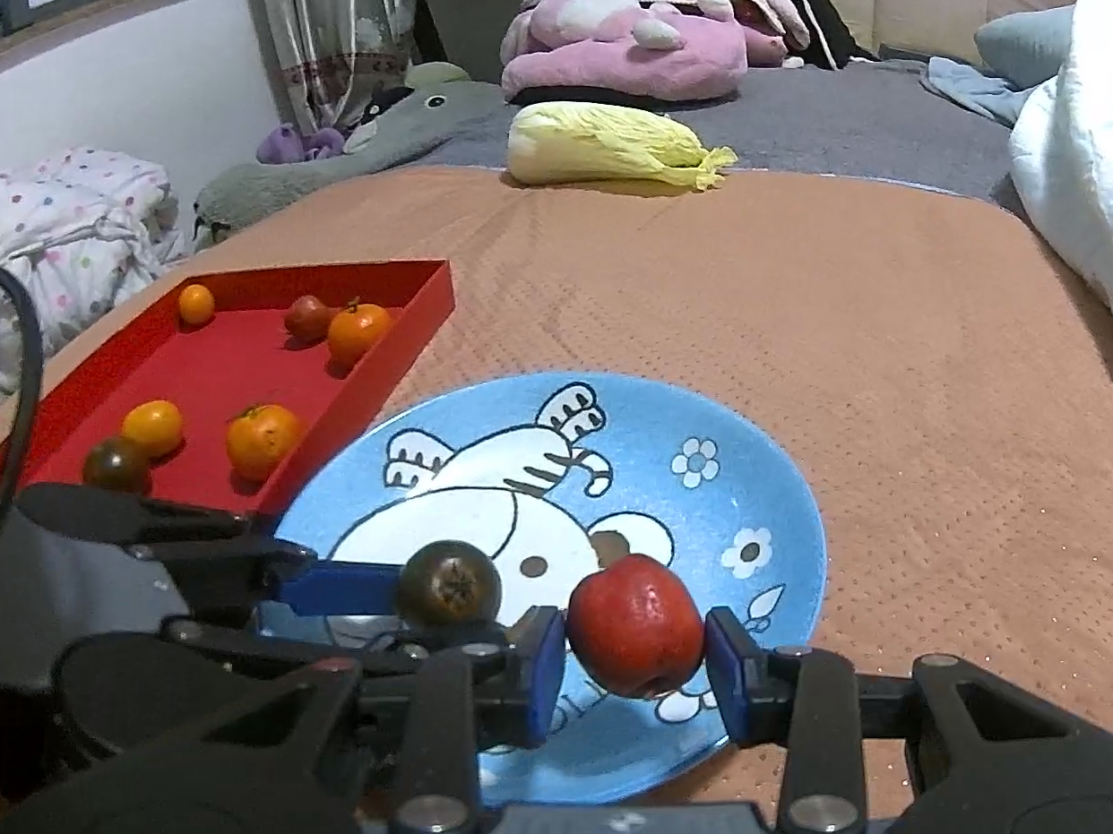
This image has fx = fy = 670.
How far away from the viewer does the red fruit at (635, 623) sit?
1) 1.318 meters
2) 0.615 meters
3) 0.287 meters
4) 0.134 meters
4
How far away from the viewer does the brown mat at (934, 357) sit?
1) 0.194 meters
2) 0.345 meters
2
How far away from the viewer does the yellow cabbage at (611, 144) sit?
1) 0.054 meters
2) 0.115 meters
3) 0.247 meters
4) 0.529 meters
4
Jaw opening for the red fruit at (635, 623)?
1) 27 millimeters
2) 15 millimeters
1
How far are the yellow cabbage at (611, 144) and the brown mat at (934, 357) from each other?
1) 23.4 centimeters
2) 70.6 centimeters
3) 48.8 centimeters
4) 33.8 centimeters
4
